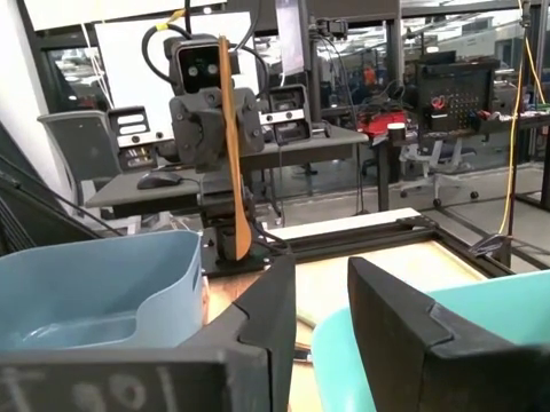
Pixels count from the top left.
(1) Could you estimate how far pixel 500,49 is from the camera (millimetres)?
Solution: The distance between the lens and pixel 500,49 is 3421 mm.
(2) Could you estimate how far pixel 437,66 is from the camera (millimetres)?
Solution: The distance between the lens and pixel 437,66 is 2002 mm.
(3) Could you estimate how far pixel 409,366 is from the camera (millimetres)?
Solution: The distance between the lens and pixel 409,366 is 64 mm.
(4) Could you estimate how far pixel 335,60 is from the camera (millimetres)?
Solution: The distance between the lens and pixel 335,60 is 3332 mm.
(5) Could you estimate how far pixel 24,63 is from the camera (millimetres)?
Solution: The distance between the lens and pixel 24,63 is 2963 mm.
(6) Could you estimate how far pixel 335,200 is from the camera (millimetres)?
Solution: The distance between the lens and pixel 335,200 is 3485 mm.
